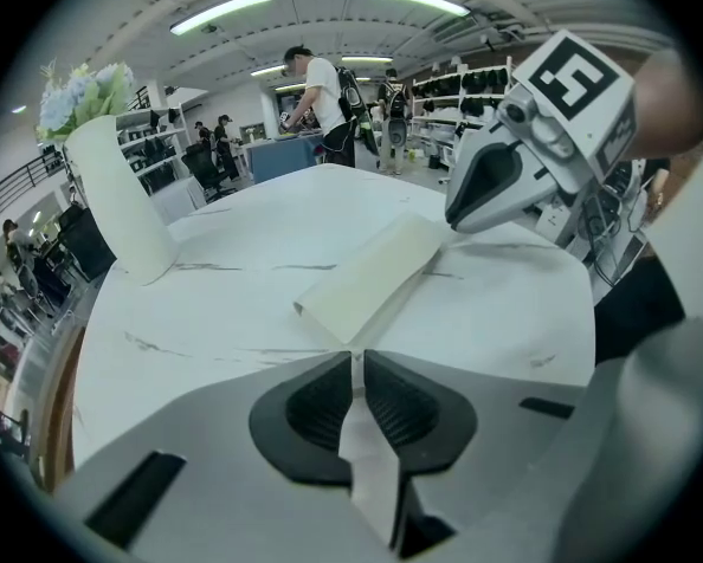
the spot at pixel x=393, y=315 distance to camera:
146 millimetres
direct distance the spot at pixel x=356, y=221–the spot at pixel x=393, y=315:
161 millimetres
depth at the spot at pixel x=418, y=332:
135 millimetres
closest between the spot at pixel x=502, y=322 and the spot at pixel x=356, y=221:
The spot at pixel x=502, y=322
the spot at pixel x=276, y=271 depth value:
194 millimetres
depth of the spot at pixel x=294, y=227:
254 millimetres
